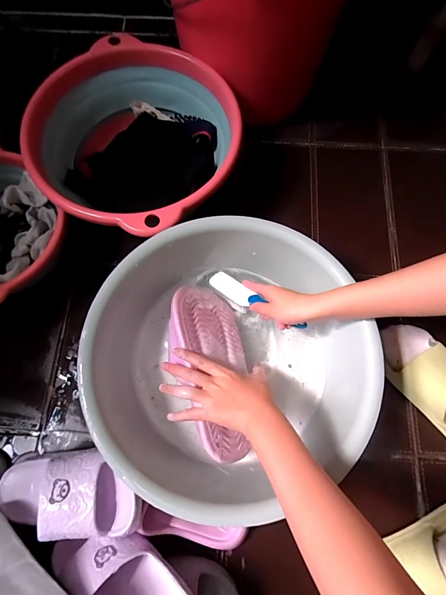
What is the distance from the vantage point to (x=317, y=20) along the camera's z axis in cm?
48.1

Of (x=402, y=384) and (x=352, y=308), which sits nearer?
(x=352, y=308)

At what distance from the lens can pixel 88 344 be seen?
40.9 centimetres

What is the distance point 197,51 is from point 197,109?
90mm

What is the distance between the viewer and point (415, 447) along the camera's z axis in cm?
50.9

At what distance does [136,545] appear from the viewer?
407 millimetres

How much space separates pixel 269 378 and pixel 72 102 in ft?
2.144

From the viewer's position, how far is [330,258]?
0.451 metres

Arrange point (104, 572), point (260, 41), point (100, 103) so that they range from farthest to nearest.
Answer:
point (100, 103), point (260, 41), point (104, 572)

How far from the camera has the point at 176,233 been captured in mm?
460

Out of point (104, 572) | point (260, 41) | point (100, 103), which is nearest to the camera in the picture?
point (104, 572)

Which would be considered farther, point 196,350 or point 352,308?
point 196,350

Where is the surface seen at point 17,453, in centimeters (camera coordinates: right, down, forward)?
(-33.2, 25.2, 50.6)

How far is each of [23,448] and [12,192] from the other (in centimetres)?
43.4

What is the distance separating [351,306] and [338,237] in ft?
1.115

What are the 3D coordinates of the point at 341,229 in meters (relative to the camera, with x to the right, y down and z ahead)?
(0.257, -0.147, 0.681)

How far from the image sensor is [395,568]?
9.19 inches

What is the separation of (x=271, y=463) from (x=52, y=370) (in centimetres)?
41.8

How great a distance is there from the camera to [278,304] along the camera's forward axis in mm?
446

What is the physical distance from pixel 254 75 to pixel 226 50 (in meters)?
0.074

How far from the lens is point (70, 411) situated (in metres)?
0.524

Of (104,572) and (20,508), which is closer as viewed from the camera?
(104,572)

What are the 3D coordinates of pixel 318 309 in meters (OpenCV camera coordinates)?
(0.127, 0.017, 0.414)
